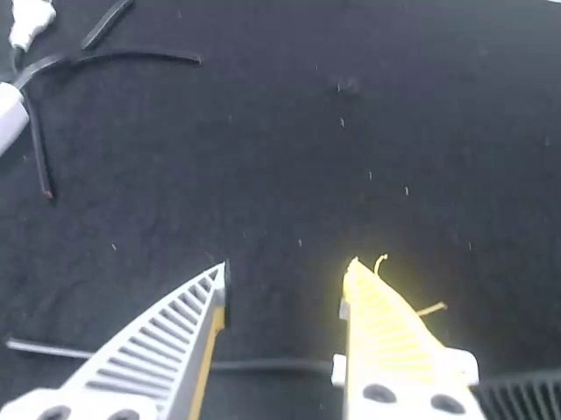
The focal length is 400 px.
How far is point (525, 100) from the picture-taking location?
0.30 meters

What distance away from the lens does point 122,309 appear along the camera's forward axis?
0.587 ft

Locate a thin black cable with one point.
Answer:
(262, 363)

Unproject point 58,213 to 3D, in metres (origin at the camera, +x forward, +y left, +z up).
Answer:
(0.200, 0.106, -0.004)

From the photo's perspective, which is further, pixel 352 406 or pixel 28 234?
pixel 28 234

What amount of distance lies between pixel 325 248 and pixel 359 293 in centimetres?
11.1

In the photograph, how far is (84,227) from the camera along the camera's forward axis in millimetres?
198

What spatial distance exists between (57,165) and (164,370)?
0.18 m

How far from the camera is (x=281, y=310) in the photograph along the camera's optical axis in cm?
18.7

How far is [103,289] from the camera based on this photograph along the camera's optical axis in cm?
18.3

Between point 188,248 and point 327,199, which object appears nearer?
point 188,248

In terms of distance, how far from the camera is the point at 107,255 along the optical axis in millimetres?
192

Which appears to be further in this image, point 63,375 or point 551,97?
point 551,97

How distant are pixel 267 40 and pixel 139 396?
11.10 inches

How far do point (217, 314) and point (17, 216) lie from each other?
0.15m

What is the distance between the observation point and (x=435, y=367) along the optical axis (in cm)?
8.0

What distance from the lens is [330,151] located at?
24.7cm

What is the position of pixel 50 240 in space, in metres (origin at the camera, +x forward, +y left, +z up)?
(0.192, 0.105, -0.017)
